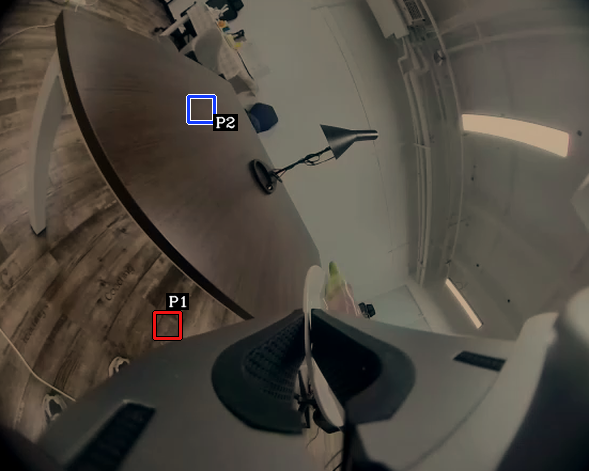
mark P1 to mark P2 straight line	0.990 m.
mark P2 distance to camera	0.330 m.
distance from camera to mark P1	0.690 m.
